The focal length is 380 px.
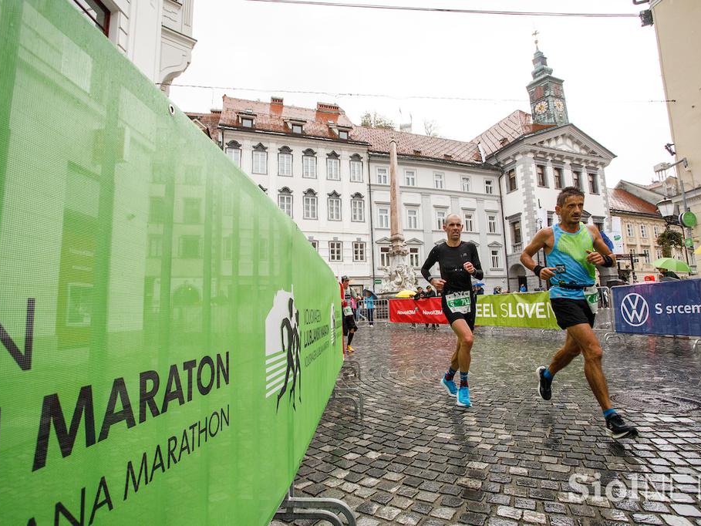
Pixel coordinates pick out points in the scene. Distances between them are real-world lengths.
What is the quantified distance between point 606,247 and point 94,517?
4747mm

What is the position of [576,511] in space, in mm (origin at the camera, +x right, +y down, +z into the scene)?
(1278, 1407, 2141)

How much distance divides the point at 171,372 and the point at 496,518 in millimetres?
2007

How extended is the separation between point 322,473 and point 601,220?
145 feet

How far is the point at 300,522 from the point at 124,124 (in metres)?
2.29

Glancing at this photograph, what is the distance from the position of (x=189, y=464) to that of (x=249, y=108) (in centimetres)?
3791

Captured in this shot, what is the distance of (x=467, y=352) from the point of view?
14.6 ft

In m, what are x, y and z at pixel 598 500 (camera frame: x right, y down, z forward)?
(1.47, 1.41, 2.25)

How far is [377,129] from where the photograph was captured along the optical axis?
4012cm

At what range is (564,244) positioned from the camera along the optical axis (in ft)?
13.0

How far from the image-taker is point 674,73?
625 inches

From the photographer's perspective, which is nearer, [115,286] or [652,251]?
[115,286]

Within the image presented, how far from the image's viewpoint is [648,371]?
19.0 ft

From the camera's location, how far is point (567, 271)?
12.8 ft

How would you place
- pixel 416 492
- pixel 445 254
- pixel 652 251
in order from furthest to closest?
pixel 652 251
pixel 445 254
pixel 416 492

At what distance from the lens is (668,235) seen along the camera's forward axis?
35382 mm

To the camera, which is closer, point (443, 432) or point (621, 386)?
point (443, 432)

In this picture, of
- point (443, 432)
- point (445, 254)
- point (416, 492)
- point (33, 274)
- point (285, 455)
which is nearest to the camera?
point (33, 274)

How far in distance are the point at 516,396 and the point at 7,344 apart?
5.03 meters

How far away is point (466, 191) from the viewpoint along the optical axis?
3795 cm

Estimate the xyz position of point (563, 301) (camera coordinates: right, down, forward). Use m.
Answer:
(2.17, 0.39, 3.85)

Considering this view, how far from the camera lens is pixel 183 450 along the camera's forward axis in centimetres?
115

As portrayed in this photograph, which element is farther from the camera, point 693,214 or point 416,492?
point 693,214
